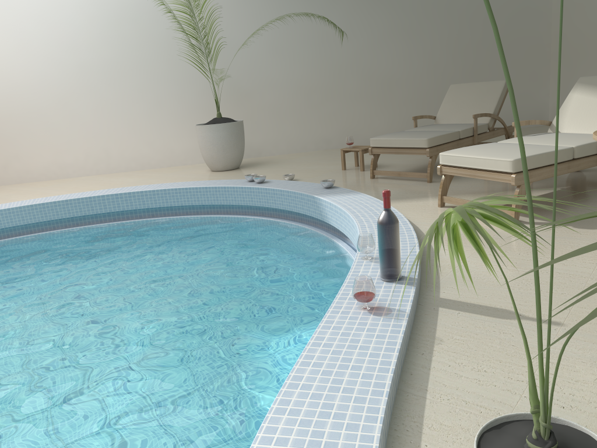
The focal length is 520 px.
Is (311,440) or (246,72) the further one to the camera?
(246,72)

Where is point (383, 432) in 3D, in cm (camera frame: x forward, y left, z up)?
(145, -24, -58)

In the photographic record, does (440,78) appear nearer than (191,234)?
No

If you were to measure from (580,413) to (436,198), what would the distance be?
2932 mm

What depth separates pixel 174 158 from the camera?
8.02 m

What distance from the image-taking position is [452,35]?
26.5ft

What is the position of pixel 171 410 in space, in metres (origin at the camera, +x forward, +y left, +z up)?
(2.20, 0.54, -0.79)

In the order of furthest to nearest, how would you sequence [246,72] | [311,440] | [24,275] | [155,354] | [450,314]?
[246,72], [24,275], [155,354], [450,314], [311,440]

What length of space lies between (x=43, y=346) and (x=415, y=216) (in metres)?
2.62

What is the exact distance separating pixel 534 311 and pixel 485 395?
70cm

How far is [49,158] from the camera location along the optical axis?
7804mm

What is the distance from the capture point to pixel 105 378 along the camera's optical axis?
8.23 ft

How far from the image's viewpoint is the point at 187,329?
295cm

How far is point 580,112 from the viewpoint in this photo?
434cm

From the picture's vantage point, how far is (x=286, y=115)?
807 centimetres

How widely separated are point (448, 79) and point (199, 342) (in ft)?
22.5

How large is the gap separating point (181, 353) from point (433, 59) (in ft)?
22.7

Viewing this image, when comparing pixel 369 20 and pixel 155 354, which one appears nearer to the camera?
pixel 155 354

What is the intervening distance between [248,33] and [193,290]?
17.4 ft

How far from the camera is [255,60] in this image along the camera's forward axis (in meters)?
7.81

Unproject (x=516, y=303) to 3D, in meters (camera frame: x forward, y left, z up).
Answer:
(2.30, -0.97, -0.35)

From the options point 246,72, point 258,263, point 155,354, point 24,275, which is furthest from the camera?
point 246,72

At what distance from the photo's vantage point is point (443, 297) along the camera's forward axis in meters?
2.43
